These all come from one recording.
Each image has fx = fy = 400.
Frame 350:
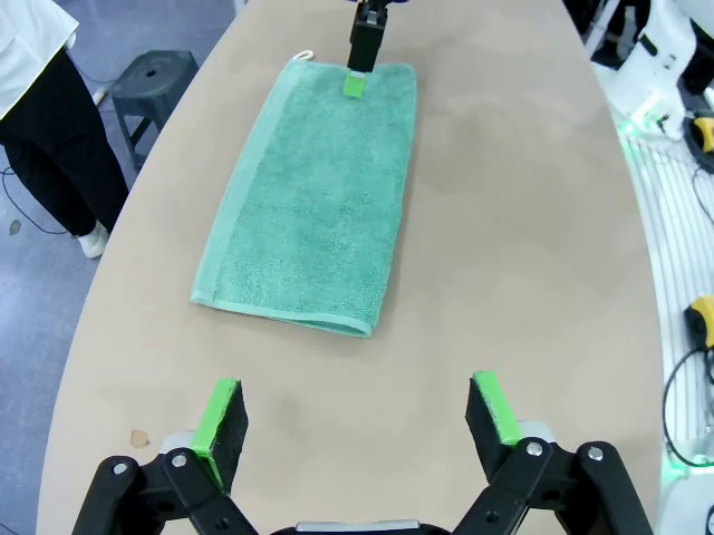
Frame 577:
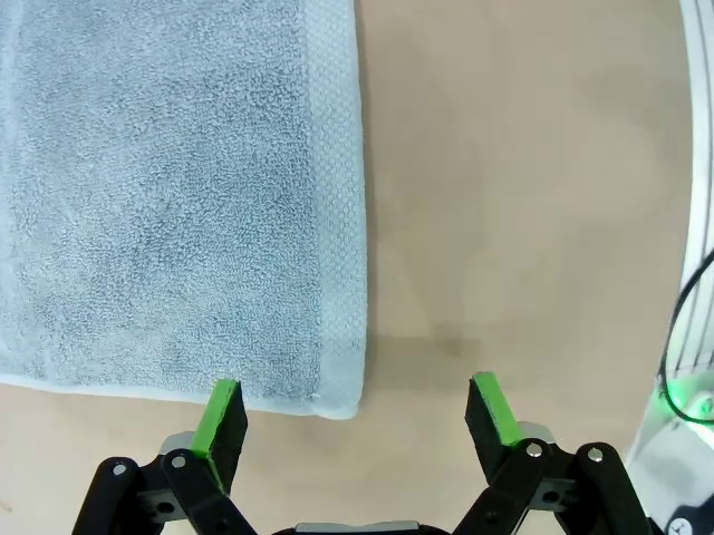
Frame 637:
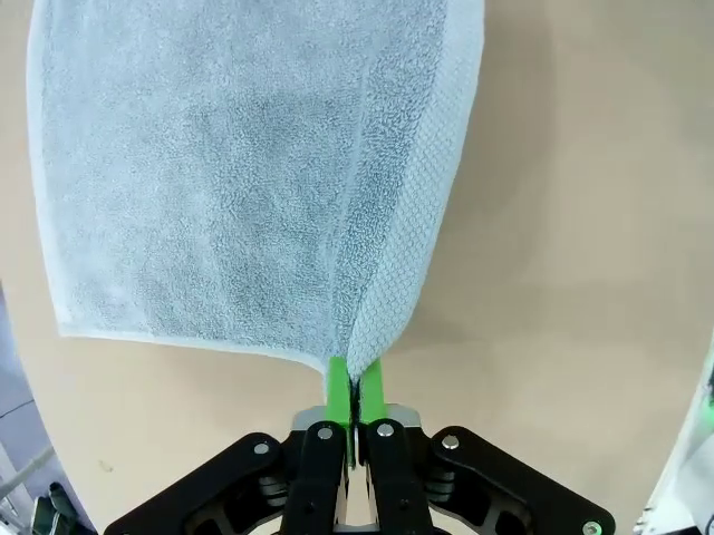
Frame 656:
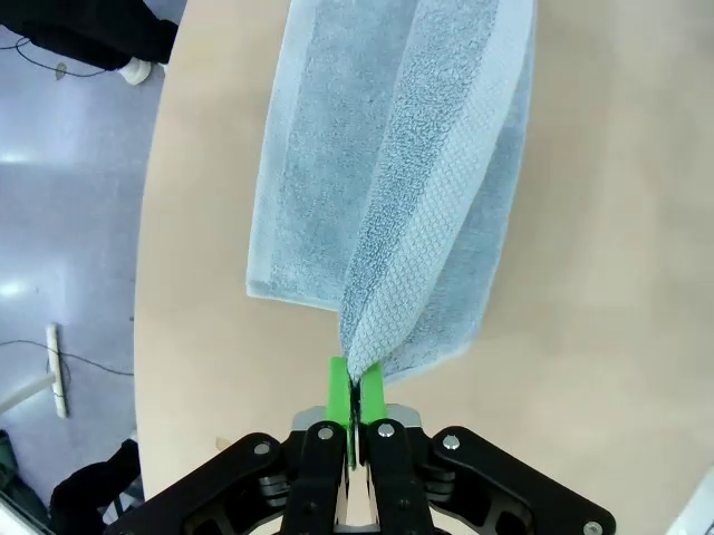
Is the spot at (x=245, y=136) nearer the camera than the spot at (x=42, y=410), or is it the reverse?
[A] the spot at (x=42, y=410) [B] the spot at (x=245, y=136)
B
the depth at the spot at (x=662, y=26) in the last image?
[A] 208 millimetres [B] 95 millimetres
A
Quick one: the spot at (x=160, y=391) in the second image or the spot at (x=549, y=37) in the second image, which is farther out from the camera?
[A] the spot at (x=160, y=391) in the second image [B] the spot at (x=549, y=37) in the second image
A
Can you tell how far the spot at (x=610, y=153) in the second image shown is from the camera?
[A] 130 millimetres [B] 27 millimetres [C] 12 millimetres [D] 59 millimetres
A
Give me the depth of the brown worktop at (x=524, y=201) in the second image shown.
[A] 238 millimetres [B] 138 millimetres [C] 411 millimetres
B
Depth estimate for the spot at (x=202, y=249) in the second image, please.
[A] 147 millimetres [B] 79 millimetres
A
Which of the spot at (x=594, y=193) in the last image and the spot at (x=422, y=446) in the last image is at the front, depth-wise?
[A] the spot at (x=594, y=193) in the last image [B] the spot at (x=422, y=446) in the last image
B
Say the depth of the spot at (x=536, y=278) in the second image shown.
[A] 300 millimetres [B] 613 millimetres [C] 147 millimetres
C
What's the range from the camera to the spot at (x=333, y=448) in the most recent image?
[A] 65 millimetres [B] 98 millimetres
B
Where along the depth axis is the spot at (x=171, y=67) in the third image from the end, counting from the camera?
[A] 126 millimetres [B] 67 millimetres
A
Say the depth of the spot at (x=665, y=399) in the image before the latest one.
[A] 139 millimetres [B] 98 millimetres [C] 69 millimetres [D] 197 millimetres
D
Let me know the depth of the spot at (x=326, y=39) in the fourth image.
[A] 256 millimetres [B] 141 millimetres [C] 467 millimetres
A
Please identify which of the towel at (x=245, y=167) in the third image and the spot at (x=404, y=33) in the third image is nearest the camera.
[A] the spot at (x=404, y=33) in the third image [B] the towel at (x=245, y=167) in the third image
A
